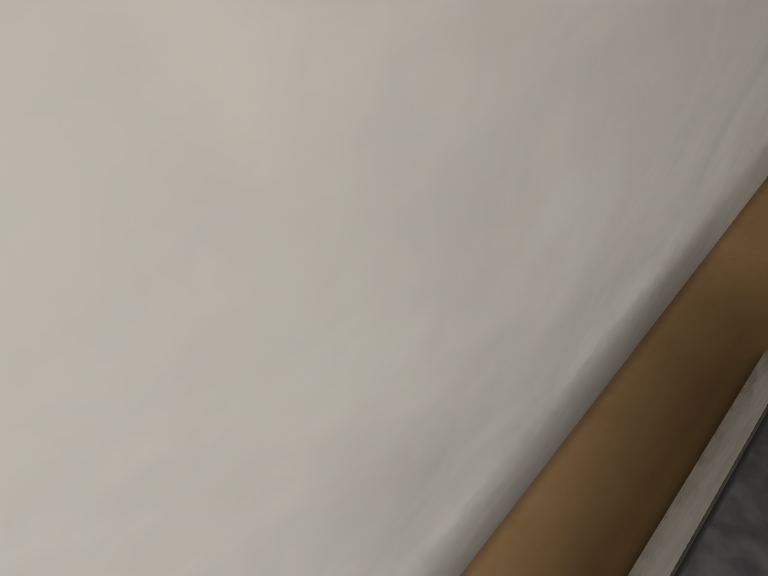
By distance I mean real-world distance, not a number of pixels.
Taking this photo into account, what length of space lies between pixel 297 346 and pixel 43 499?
0.172 metres

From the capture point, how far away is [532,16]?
0.305m

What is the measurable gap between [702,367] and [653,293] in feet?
2.209

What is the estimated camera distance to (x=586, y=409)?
176.1 centimetres

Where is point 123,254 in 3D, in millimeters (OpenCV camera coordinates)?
(-131, -17, 188)

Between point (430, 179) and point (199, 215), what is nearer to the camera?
point (199, 215)

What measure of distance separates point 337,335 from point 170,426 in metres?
0.137

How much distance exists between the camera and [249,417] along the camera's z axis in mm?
301

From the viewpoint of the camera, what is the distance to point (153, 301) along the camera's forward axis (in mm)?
209

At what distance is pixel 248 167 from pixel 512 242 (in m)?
0.348

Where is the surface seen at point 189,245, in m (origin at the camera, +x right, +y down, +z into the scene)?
(-0.108, -0.024, 0.208)

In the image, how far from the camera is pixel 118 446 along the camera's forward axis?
236 millimetres

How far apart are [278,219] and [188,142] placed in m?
0.066

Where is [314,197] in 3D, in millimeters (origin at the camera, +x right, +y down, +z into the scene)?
(-46, -60, 247)

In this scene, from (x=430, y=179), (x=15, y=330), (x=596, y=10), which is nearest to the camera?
(x=15, y=330)

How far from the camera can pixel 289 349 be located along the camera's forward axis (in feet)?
0.971

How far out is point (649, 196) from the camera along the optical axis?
30.91 inches

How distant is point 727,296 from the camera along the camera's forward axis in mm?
1987

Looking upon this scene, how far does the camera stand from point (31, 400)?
0.191m

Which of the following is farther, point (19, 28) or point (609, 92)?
point (609, 92)

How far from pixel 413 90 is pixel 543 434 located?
1.313m

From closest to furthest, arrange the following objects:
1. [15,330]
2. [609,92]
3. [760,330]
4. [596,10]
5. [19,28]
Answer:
[19,28], [15,330], [596,10], [609,92], [760,330]

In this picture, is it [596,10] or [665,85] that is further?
[665,85]
